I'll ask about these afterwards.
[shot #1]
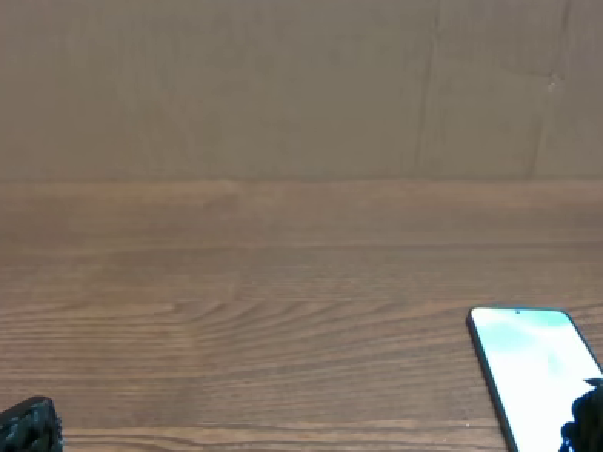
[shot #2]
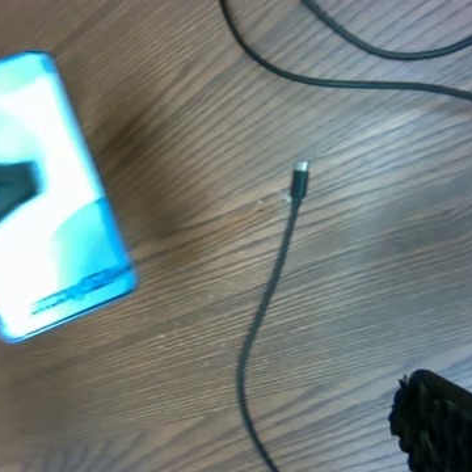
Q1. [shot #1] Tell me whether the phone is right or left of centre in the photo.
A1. right

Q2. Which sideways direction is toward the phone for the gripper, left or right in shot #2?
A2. left

